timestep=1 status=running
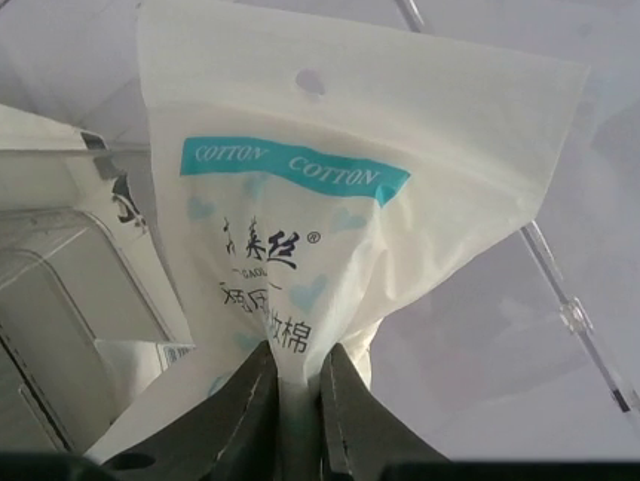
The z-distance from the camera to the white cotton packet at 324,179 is 5.5 inches.
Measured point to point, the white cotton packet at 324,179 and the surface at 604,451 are 17.8 inches apart.
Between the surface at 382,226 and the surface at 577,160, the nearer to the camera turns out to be the surface at 382,226.
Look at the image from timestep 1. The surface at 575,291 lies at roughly 19.1 inches from the camera.
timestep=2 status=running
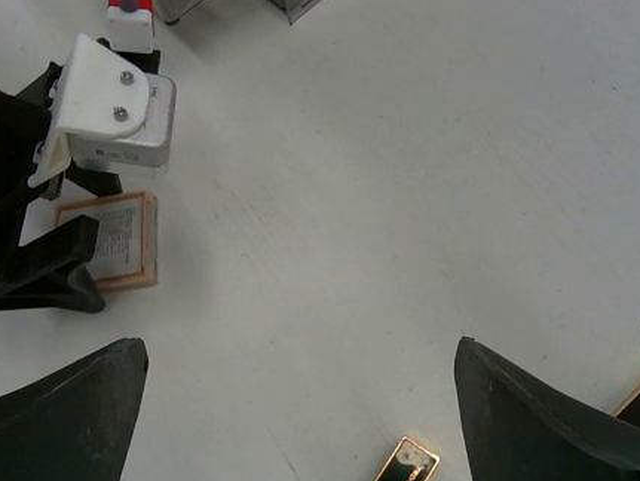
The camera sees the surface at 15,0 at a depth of 21.5 inches.
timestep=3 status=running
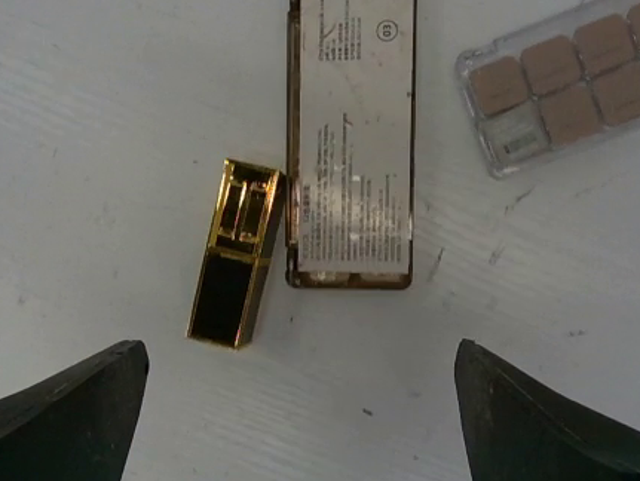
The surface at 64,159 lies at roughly 10.4 inches from the camera.
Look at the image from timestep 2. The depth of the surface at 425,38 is 18.3 inches.
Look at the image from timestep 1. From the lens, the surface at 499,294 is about 19.8 inches away.
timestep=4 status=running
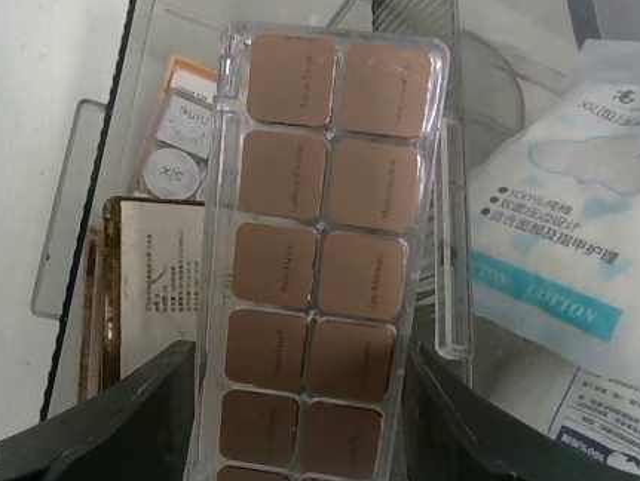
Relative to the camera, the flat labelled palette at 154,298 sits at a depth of 7.3 inches.
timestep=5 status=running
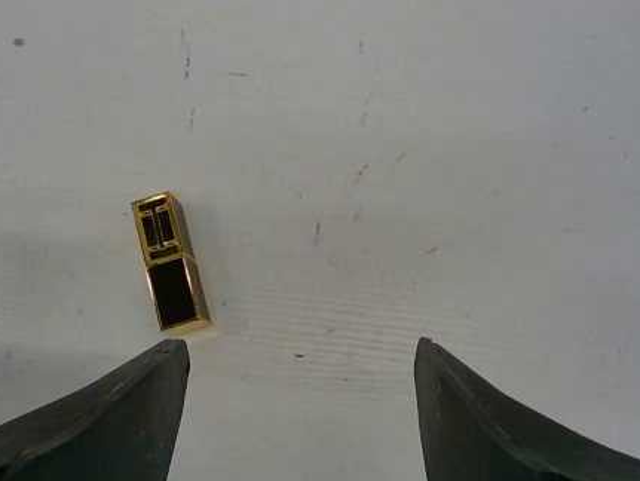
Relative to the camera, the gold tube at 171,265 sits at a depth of 12.1 inches.
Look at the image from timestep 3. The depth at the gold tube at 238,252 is 9.1 inches.
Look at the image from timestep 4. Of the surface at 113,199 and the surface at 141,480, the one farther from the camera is the surface at 113,199.
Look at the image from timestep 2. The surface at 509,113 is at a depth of 16.6 inches.
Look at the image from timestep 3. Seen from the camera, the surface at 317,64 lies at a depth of 9.6 inches.
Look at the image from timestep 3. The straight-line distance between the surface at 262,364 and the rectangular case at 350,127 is 4.2 inches.
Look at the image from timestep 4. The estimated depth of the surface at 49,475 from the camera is 2.6 inches.
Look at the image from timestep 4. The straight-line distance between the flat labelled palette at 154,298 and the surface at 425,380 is 4.1 inches.
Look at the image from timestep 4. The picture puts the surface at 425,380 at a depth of 4.5 inches.
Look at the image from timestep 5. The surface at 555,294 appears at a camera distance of 12.2 inches.
